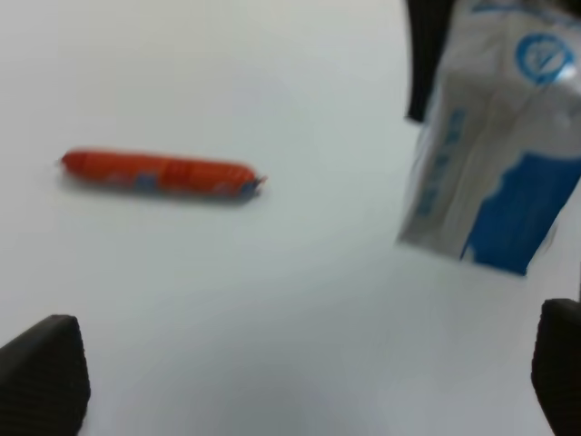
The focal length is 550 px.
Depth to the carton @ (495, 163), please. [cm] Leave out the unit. 15.4
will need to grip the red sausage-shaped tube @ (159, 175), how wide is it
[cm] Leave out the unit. 2.9
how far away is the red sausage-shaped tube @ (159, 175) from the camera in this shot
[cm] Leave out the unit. 44.2
